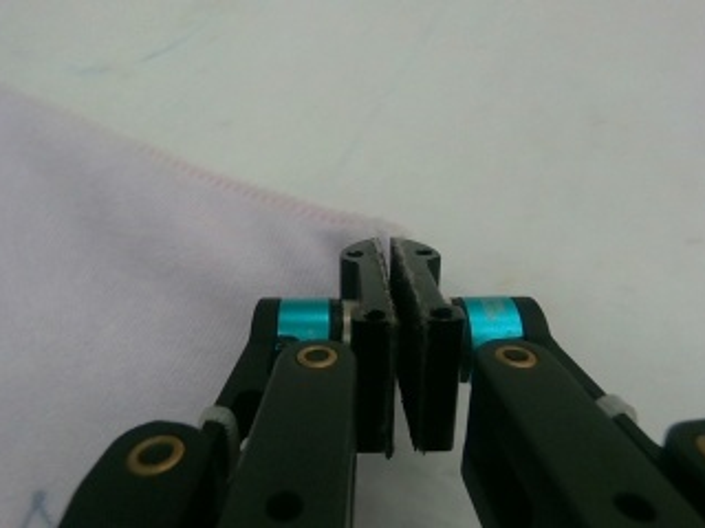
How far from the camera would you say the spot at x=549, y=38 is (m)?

0.167 m

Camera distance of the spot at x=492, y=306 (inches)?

3.3 in

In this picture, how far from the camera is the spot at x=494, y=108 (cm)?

15.0 cm

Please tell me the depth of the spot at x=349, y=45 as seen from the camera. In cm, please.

16.1 cm

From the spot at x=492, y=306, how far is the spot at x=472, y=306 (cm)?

0.3 cm

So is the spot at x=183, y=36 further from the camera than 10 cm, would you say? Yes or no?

yes

